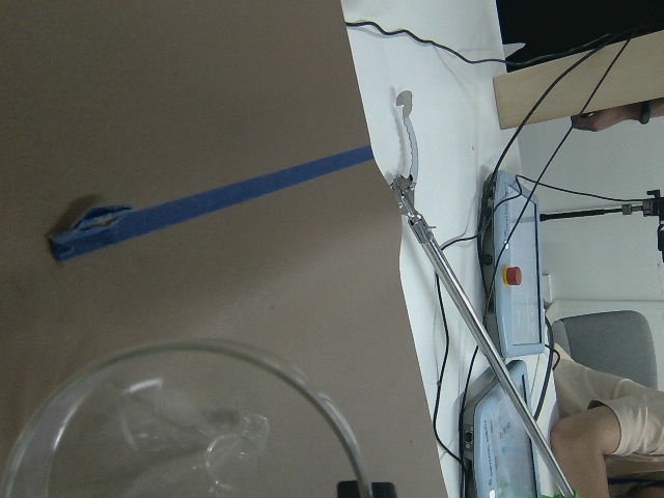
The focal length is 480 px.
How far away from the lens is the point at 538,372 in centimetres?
95.1

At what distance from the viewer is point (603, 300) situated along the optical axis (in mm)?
2111

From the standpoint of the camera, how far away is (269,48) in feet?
0.870

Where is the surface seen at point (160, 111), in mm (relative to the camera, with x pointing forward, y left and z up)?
(211, 75, 61)

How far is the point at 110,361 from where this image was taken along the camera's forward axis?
0.615ft

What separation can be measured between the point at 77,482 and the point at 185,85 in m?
0.169

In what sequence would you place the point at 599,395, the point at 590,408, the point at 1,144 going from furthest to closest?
the point at 599,395, the point at 590,408, the point at 1,144

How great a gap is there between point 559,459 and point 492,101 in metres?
0.739

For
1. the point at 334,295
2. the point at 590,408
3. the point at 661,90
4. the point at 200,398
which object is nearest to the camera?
the point at 200,398

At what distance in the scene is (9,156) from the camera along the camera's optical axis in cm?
16.5

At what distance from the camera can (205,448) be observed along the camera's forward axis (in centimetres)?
21.8

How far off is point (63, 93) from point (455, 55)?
65.5 cm

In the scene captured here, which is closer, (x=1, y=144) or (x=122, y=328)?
(x=1, y=144)

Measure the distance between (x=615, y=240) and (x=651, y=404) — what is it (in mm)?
1125

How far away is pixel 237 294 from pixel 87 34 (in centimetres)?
12.7

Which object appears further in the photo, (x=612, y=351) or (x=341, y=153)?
(x=612, y=351)

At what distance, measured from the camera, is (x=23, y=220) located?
0.548ft

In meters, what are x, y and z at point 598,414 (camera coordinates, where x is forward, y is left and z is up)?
(1.017, -0.564, -0.347)

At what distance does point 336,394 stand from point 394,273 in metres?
0.101

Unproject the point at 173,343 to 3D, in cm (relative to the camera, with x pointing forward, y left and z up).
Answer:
(20.9, 6.9, -4.0)

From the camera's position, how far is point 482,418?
0.658 m

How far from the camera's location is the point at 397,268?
354 millimetres
